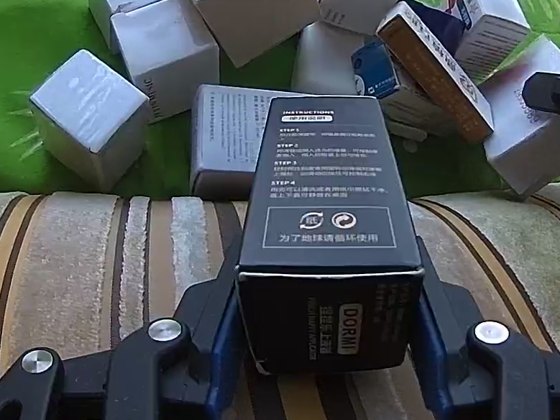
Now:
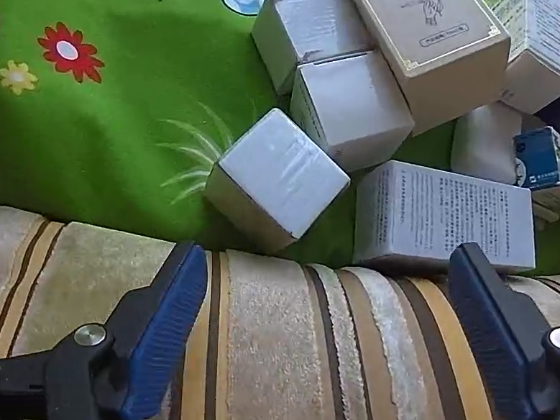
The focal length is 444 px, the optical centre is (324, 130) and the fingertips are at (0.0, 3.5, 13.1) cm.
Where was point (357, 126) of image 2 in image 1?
[161, 57]
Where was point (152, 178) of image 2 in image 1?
[4, 141]
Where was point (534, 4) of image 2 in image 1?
out of view
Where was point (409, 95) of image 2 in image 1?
[209, 21]
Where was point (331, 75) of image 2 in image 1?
[139, 18]
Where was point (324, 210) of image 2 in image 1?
[136, 135]
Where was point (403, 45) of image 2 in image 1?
out of view
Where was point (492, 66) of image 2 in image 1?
out of view
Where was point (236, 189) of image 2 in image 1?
[55, 128]
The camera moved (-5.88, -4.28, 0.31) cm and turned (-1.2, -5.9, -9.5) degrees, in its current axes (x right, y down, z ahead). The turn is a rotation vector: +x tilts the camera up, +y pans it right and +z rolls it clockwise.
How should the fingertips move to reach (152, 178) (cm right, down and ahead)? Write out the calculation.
Match in image 1: (4, 141)
Lens distortion: too large to triangulate
Estimated depth ~ 18.3 cm
Right of the camera ~ -7.5 cm
Down from the camera ~ 2.1 cm
From the fingertips = (right, down, depth) - fingertips = (-7.5, 2.1, 18.3) - (0.0, 3.5, 13.1) = (-7.5, -1.4, 5.2) cm
Would the fingertips close on that exact spot? no
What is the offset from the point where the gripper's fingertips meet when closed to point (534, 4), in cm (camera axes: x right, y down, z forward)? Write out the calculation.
Match in image 1: out of view, so can't triangulate
Estimated depth ~ 22.3 cm
Right of the camera ~ 11.8 cm
Down from the camera ~ -7.1 cm
From the fingertips = (right, down, depth) - fingertips = (11.8, -7.1, 22.3) - (0.0, 3.5, 13.1) = (11.8, -10.6, 9.2) cm
Would the fingertips close on that exact spot? no
